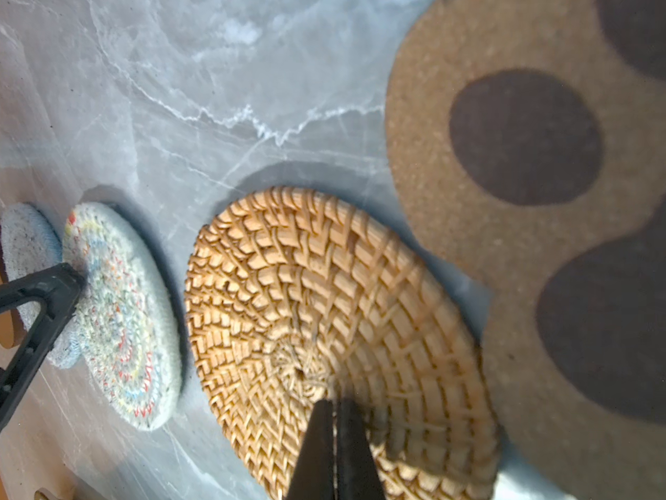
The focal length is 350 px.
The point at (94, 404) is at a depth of 25 centimeters.
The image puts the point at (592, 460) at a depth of 7 centimeters.
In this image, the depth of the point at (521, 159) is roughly 6 centimeters.
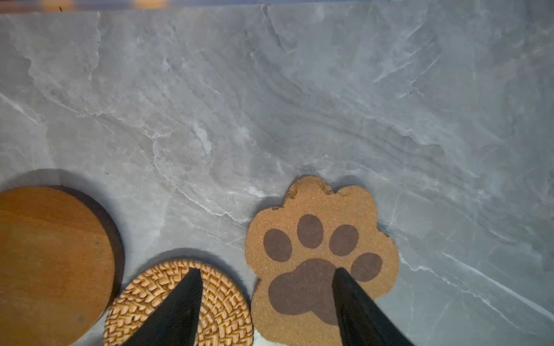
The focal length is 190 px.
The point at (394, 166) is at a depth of 16 centimeters.
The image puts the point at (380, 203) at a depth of 16 centimeters.
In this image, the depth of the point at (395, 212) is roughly 16 centimeters.
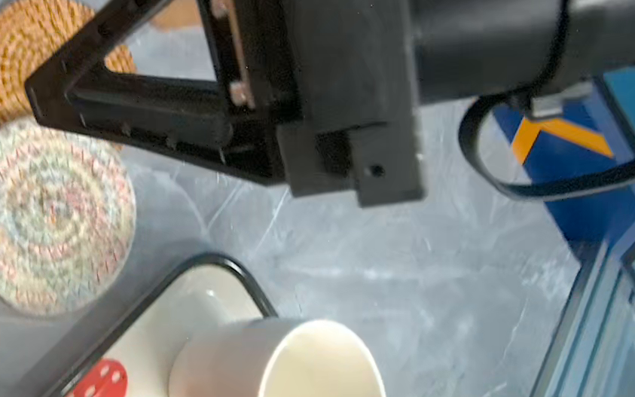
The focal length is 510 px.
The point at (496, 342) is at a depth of 56 centimeters.
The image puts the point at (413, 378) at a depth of 47 centimeters.
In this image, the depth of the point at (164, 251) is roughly 32 centimeters.
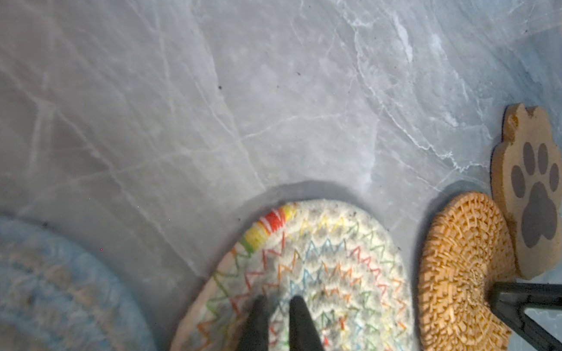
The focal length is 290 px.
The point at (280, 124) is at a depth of 11 centimeters.
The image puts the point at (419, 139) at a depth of 16 centimeters.
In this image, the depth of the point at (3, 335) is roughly 7 centimeters.
